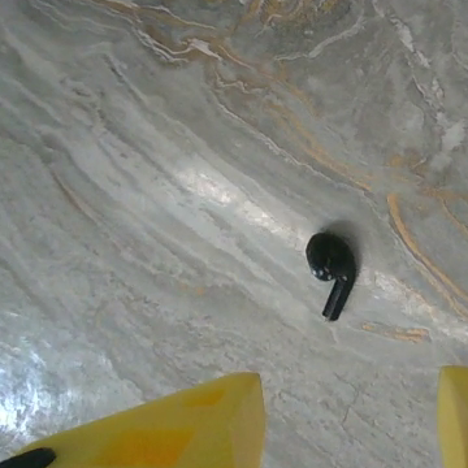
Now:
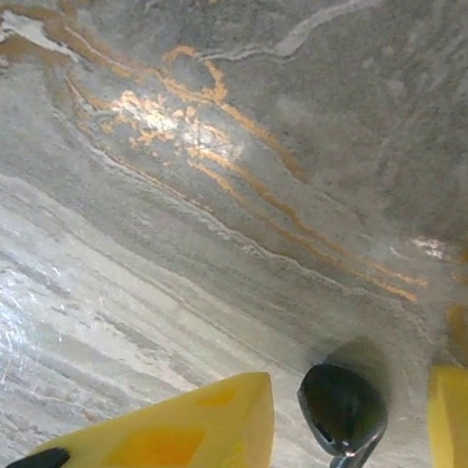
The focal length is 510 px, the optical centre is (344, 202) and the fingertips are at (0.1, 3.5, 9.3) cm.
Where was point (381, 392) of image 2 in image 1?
[353, 256]
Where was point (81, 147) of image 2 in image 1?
[213, 103]
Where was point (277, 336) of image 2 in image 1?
[298, 216]
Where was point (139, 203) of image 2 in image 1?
[236, 133]
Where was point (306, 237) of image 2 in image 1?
[317, 152]
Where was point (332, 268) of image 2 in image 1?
[329, 170]
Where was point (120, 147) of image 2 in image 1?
[232, 103]
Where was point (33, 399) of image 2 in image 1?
[148, 273]
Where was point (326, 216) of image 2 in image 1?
[327, 139]
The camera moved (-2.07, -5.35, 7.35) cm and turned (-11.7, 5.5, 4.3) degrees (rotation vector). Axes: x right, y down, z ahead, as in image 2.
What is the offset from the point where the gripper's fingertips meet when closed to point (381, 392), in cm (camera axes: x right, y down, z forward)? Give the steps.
Match in image 1: (353, 256)
Lens distortion: small
Corrected for the turn = (353, 256) rotated by (11.7, -5.5, -4.3) degrees = (304, 153)
Parallax in y = 153 - 392 = -239 px
Pixels from centre = 153 - 202 = -49 px
Depth = (focal length * move down - pixels from centre * move ahead) / parallax = (510 * (-5.35) - (-49) * 7.35) / (-239) = (-2728.5 - (-360.15)) / (-239) = -2368.35 / (-239) = 9.9 cm
Right of the camera = (x - centre x) * depth / focal length = (381 - 344) * 9.9 / 510 = 0.7 cm
Down from the camera = (y - centre y) * depth / focal length = (392 - 202) * 9.9 / 510 = 3.7 cm
Offset = (right, down, depth) - fingertips = (0.7, 3.7, 9.9) - (0.1, 3.5, 9.3) = (0.6, 0.2, 0.6) cm
Between the fingers? yes
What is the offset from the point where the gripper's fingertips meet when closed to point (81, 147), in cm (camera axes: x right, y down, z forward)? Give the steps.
Match in image 1: (213, 103)
Lens distortion: small
Corrected for the turn = (213, 103) rotated by (11.7, -5.5, -4.3) degrees = (137, -3)
Parallax in y = -3 - 147 = -150 px
Pixels from centre = -3 - 202 = -205 px
Depth = (focal length * move down - pixels from centre * move ahead) / parallax = (510 * (-5.35) - (-205) * 7.35) / (-150) = (-2728.5 - (-1506.75)) / (-150) = -1221.75 / (-150) = 8.1 cm
Right of the camera = (x - centre x) * depth / focal length = (81 - 344) * 8.1 / 510 = -4.2 cm
Down from the camera = (y - centre y) * depth / focal length = (147 - 202) * 8.1 / 510 = -0.9 cm
Offset = (right, down, depth) - fingertips = (-4.2, -0.9, 8.1) - (0.1, 3.5, 9.3) = (-4.3, -4.4, -1.2) cm
Between the fingers? no
